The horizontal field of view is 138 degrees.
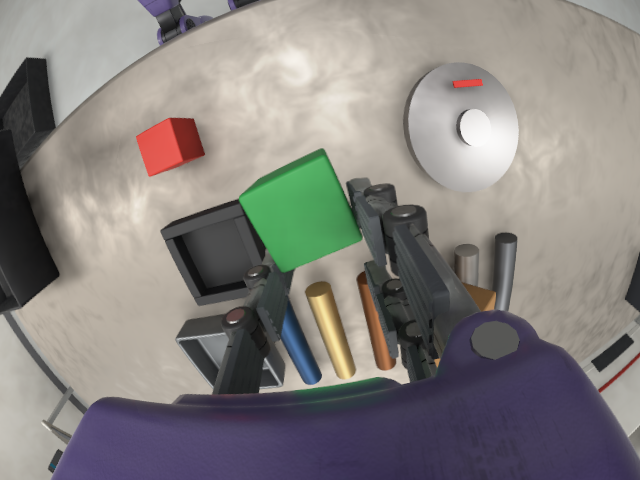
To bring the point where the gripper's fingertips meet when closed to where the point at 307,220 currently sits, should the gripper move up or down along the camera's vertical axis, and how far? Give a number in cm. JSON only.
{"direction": "up", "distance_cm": 2.2}

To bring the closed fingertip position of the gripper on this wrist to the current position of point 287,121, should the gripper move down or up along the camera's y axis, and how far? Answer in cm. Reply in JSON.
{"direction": "up", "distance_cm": 14.7}

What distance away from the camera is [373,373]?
0.444 metres

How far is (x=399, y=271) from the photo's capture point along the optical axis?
0.271 feet

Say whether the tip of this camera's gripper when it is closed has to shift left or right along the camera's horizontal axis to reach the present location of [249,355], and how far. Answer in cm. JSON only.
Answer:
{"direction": "left", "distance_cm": 2.9}

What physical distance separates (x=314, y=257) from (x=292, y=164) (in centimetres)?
4.9

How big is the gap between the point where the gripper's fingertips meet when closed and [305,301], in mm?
242

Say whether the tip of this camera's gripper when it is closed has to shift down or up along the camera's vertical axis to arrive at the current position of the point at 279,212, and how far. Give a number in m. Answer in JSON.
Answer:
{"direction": "up", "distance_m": 0.025}

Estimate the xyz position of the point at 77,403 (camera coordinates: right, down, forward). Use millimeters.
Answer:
(-3654, 2464, 2232)

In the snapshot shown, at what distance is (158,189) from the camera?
1.010 ft

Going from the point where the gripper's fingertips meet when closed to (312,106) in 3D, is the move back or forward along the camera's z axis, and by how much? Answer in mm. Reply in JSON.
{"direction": "forward", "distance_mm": 126}

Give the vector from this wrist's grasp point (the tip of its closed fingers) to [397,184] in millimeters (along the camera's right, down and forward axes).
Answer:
(91, -80, 162)

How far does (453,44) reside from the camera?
234 mm

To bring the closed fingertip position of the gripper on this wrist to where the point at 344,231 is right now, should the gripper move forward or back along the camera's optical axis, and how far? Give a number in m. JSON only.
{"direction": "back", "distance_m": 0.023}

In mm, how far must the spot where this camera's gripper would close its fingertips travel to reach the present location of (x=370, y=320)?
236

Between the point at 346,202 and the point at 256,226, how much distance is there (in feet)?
0.142

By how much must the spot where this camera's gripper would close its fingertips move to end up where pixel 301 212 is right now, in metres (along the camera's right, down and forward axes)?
(-0.011, -0.025, -0.027)

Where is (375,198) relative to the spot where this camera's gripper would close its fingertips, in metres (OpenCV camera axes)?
(0.020, -0.030, -0.040)

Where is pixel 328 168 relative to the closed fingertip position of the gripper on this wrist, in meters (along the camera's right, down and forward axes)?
(0.001, -0.044, -0.035)

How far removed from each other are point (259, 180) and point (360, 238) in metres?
0.062
